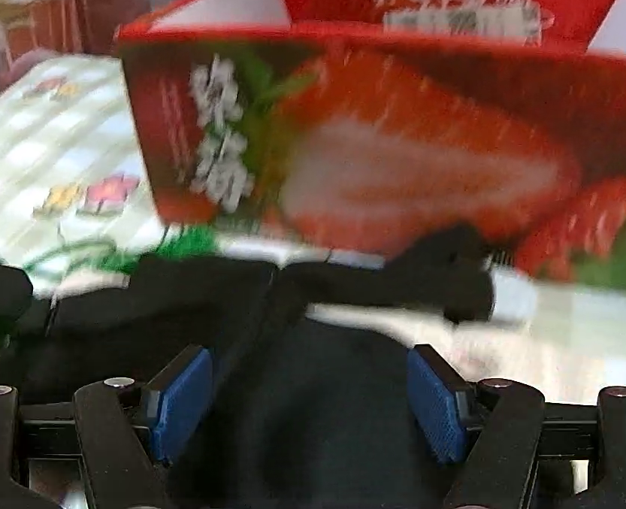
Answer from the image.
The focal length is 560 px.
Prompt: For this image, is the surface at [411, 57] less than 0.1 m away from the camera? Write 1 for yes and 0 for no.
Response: 0

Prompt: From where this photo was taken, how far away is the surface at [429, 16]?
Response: 0.426 m

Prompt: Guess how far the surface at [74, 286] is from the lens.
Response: 0.257 m

